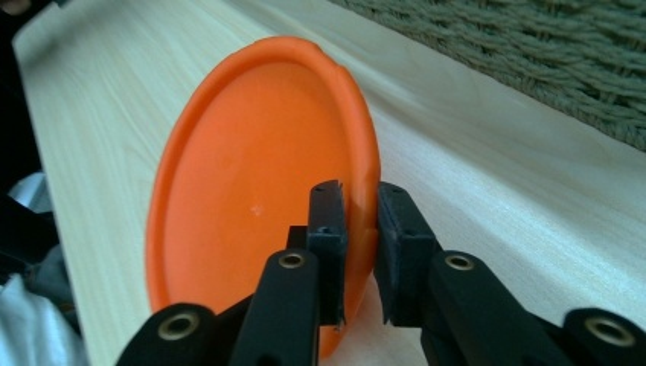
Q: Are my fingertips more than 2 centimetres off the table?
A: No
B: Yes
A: B
